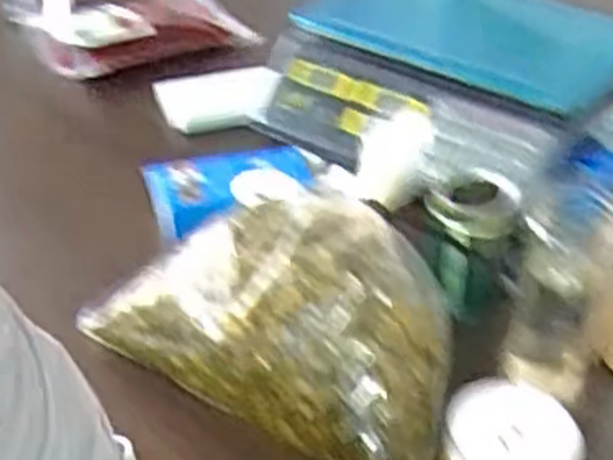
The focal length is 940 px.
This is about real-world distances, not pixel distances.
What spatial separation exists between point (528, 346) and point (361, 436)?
18.5 centimetres

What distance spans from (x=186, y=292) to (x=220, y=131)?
377mm

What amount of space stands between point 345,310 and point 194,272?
0.460 feet

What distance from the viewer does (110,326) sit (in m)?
0.768

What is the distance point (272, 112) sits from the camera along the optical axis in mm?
1013

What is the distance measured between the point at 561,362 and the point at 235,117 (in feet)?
1.579

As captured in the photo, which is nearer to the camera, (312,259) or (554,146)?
(312,259)

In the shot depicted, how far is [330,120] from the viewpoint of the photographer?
1.012m

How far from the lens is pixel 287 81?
0.995 metres

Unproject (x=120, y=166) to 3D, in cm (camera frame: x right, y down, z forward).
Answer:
(-23.1, -7.9, 118.9)

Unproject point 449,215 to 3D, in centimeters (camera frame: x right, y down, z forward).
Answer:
(11.7, -1.2, 76.6)

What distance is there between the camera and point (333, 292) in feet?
2.096

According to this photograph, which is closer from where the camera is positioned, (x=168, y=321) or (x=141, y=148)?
(x=168, y=321)

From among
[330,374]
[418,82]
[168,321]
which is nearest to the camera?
[330,374]

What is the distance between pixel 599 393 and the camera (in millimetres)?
737

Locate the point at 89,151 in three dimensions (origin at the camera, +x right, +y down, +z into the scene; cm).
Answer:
(-27.4, -9.9, 120.9)

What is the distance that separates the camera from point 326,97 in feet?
3.303

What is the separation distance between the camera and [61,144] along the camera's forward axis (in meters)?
1.237

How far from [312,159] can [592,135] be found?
28.0 centimetres

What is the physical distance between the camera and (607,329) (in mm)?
719

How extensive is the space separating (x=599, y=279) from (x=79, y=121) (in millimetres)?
723

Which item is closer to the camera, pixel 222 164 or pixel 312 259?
pixel 312 259

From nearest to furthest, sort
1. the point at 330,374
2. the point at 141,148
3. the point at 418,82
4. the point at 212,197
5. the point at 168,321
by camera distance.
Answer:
the point at 330,374 → the point at 168,321 → the point at 212,197 → the point at 418,82 → the point at 141,148
